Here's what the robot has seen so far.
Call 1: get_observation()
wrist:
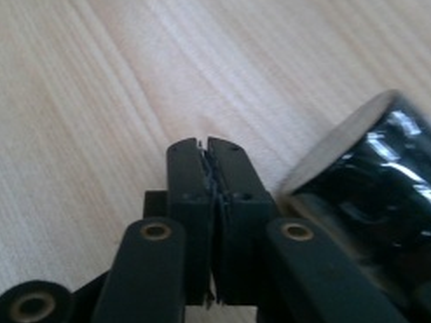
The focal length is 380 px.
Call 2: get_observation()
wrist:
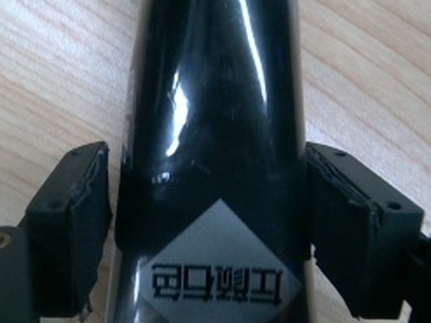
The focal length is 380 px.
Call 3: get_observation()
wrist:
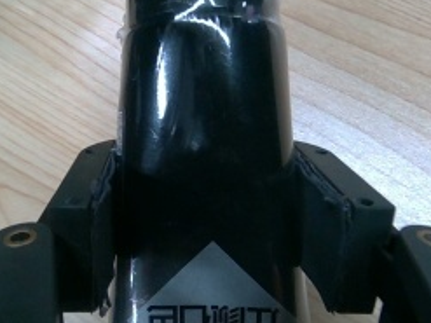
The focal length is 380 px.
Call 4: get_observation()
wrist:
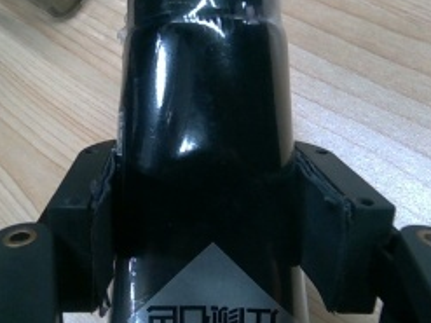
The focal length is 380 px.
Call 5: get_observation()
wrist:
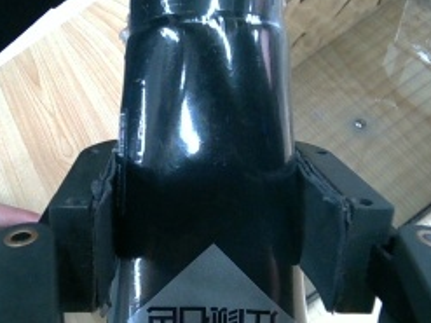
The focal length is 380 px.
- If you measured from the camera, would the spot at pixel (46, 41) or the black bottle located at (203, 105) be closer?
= black bottle located at (203, 105)
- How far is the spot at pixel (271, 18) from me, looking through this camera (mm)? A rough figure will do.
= 87
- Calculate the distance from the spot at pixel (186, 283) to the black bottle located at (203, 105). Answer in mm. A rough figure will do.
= 38
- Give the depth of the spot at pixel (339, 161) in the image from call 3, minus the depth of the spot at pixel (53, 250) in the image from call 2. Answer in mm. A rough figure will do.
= 28
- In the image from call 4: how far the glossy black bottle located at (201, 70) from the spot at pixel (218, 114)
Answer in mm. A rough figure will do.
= 10
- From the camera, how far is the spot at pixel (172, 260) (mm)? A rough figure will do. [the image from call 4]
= 79
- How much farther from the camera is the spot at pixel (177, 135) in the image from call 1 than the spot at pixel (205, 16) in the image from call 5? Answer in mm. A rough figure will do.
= 41
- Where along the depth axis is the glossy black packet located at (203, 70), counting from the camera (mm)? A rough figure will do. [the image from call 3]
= 81
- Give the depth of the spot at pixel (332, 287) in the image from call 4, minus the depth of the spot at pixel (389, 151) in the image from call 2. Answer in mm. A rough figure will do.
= -42
